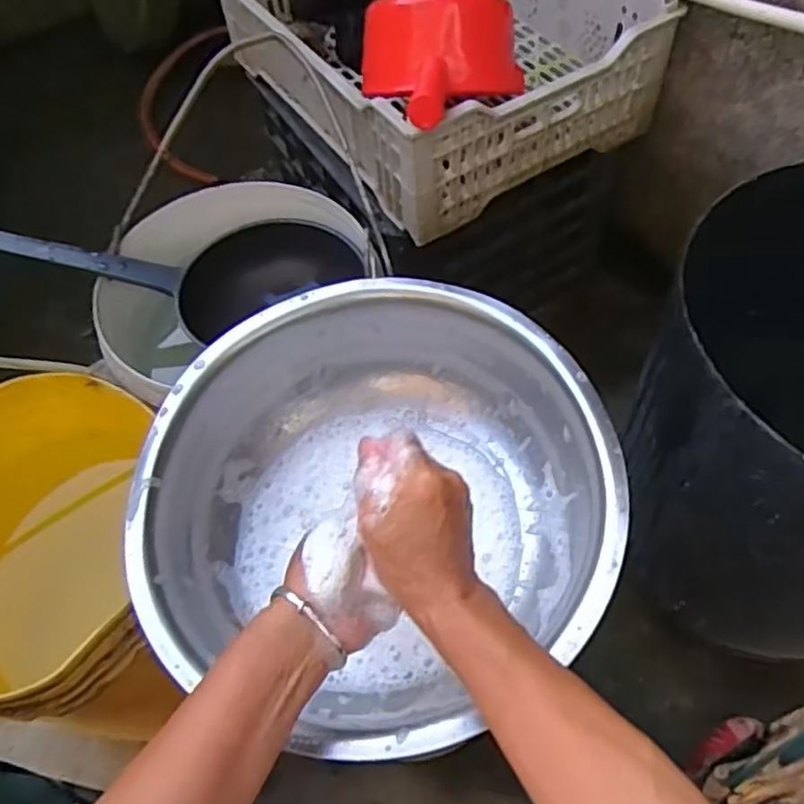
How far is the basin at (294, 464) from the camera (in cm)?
55.0
